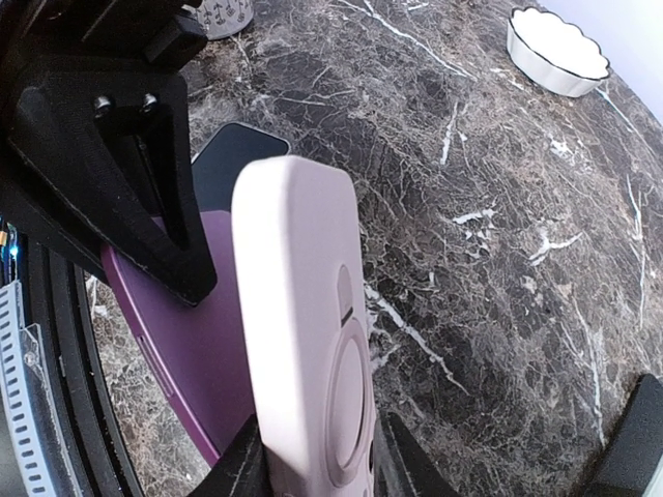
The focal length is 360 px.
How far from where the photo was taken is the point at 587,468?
0.185 m

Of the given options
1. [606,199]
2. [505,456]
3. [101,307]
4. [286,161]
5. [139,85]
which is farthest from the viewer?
[606,199]

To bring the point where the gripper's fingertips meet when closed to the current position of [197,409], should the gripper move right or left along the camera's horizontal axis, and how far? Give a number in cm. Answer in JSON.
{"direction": "left", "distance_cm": 3.5}

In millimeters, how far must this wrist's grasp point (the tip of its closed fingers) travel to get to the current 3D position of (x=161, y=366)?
49

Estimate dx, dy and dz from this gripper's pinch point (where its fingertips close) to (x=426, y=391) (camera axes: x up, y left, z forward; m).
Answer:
(-0.044, -0.070, 0.125)

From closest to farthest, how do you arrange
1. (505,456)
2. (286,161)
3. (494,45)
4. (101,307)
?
1. (286,161)
2. (505,456)
3. (101,307)
4. (494,45)

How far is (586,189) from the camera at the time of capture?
10.82 inches

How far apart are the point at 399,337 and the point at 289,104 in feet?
0.752

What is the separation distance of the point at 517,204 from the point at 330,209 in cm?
24.7

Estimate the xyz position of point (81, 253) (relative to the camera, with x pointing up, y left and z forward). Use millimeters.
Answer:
(-1, 70, 88)

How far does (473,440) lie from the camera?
0.204m

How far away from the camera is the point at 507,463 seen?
195mm

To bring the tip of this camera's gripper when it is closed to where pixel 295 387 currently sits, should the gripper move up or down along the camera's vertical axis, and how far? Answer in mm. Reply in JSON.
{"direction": "up", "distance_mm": 23}

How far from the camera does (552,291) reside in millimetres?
240

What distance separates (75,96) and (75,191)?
2.4 centimetres

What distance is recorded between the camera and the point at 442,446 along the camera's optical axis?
0.668 ft

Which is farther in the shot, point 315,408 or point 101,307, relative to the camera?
point 101,307

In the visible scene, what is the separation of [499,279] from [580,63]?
12.73 inches

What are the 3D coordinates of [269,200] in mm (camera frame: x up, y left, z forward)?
(9, 10, 66)

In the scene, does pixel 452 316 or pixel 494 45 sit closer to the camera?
pixel 452 316

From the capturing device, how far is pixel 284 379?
0.228ft

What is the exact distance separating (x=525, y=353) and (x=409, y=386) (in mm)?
92

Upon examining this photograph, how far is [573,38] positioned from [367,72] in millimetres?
294

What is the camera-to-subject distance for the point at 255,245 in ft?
0.220

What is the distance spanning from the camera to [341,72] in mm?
331

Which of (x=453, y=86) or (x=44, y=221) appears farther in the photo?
(x=453, y=86)

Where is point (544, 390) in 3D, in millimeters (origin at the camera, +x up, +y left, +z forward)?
(-104, -164, 212)
